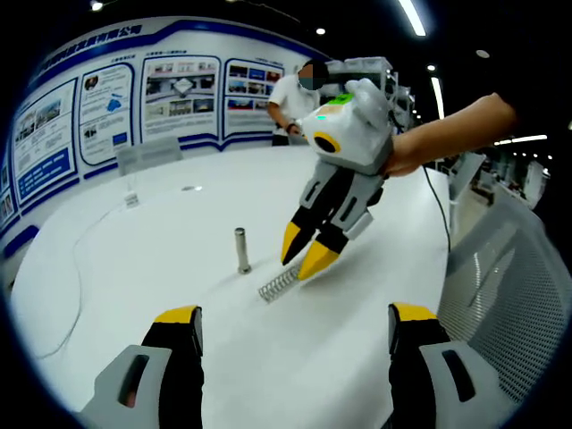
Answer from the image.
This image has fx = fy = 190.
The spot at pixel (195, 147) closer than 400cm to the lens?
Yes.
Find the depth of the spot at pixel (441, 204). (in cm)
49.1cm.
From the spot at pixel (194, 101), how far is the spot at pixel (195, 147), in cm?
56.9cm.
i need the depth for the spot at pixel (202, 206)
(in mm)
378mm.
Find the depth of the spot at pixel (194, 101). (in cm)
163.7cm.
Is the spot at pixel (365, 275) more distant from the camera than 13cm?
Yes.
